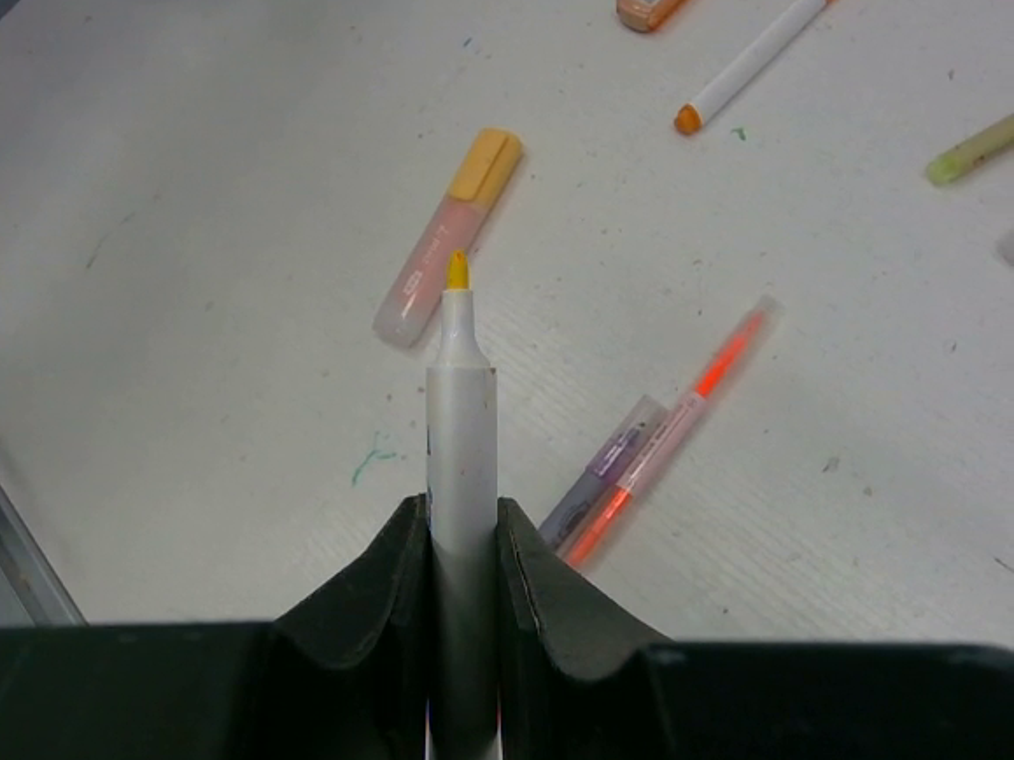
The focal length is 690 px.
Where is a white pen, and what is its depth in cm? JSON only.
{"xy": [459, 377], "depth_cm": 11.8}
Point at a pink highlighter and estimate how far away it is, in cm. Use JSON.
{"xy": [491, 161], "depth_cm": 32.8}
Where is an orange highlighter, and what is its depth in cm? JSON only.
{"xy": [641, 473], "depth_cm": 27.3}
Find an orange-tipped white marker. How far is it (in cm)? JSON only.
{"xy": [771, 39], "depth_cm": 31.8}
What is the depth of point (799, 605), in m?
0.245
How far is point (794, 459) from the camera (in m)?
0.262
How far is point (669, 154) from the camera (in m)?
0.320
